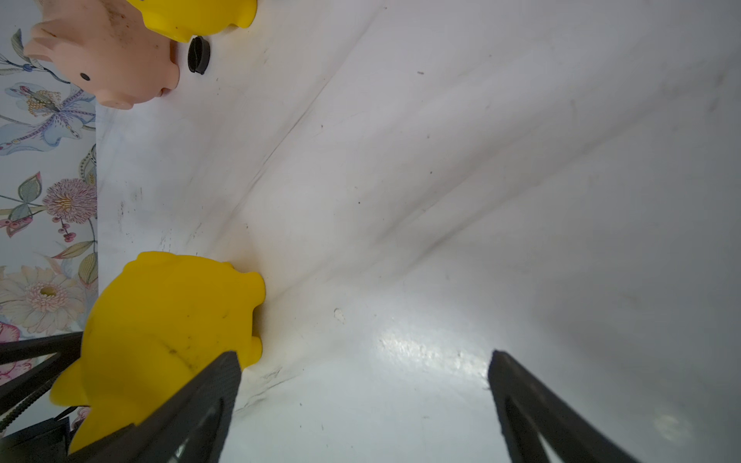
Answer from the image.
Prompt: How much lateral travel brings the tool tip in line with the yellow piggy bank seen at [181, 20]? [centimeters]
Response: 13.6 centimeters left.

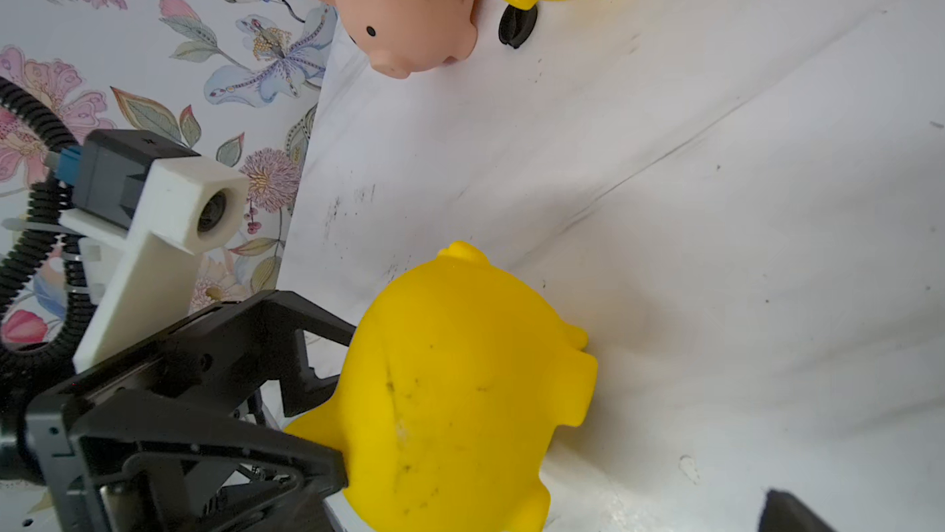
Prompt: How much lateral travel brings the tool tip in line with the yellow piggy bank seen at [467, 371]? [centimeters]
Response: 2.6 centimeters left.

